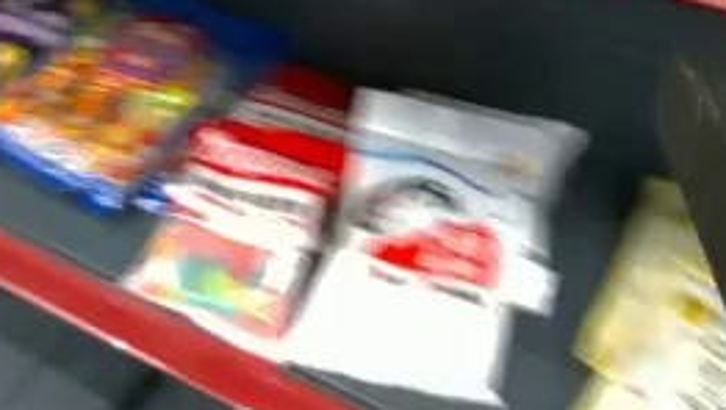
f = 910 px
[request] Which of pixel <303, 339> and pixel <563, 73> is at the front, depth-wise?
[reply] Pixel <303, 339>.
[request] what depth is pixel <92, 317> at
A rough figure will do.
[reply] Approx. 67 centimetres.
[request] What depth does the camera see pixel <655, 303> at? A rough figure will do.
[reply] Approx. 67 centimetres.
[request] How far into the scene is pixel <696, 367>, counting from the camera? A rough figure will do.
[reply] Approx. 64 centimetres.
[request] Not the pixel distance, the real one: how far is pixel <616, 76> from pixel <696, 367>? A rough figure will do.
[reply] Approx. 22 centimetres.
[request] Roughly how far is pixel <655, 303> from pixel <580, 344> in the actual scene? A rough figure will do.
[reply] Approx. 6 centimetres.
